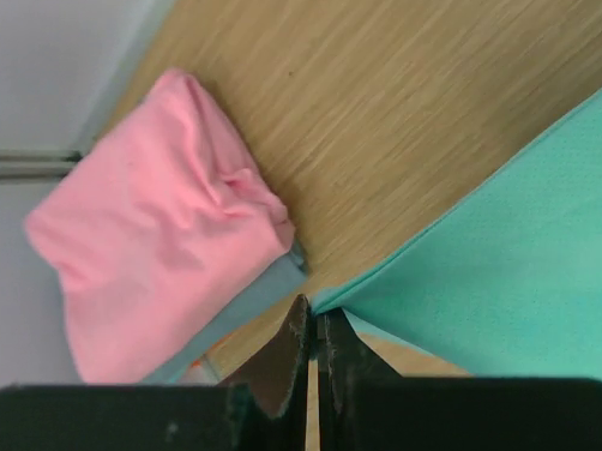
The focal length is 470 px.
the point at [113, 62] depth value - 52.5cm
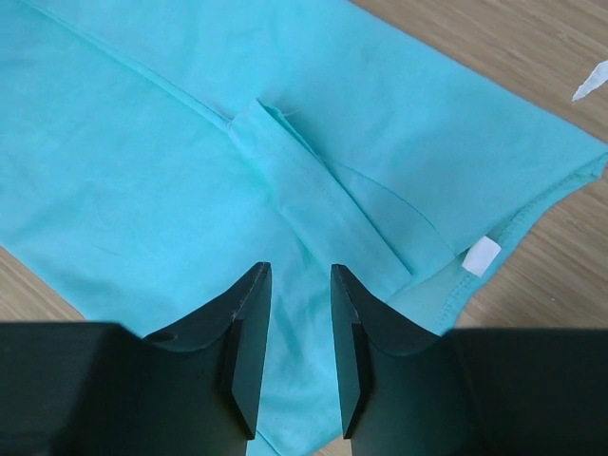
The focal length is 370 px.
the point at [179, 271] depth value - 30.3cm
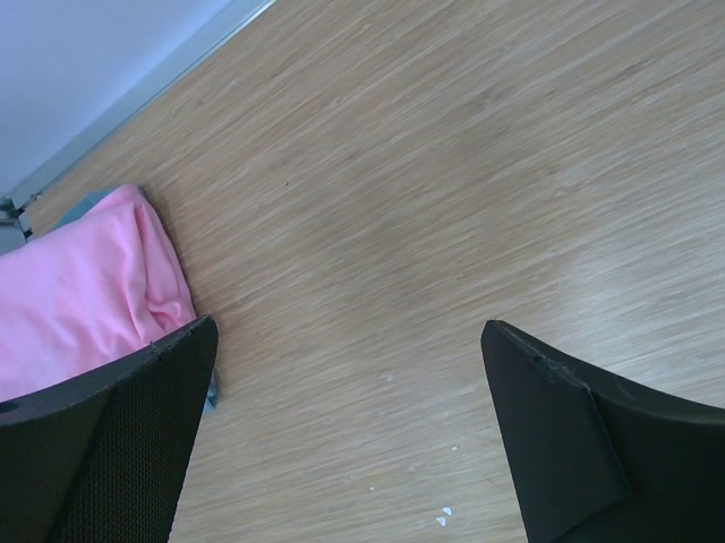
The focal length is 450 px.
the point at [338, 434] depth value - 37.3cm
